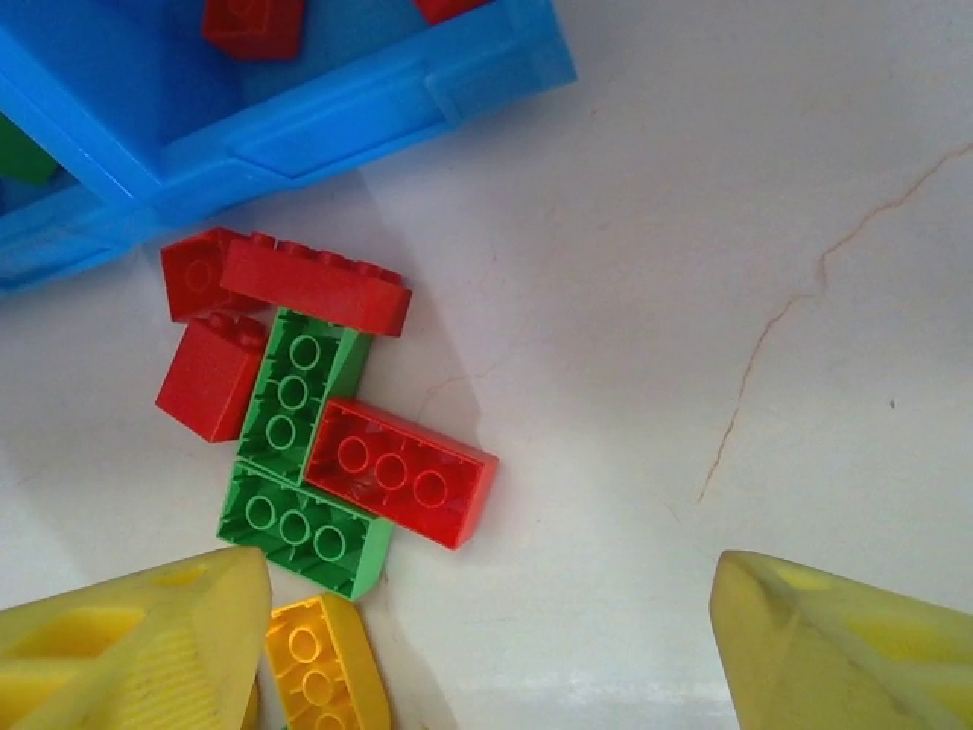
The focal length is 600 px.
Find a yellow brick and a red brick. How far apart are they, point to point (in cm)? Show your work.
Yellow brick: pixel (327, 660), depth: about 22.0 cm
Red brick: pixel (399, 472), depth: about 21.4 cm
Offset in the image plane: about 7.6 cm
Depth offset = 22.0 - 21.4 = 0.6 cm
Total distance = sqrt(offset in the image plane^2 + depth offset^2) = sqrt(7.6^2 + 0.6^2) = 7.6 cm
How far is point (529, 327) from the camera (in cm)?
21.8
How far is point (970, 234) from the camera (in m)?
0.176
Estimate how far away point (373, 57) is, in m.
0.178
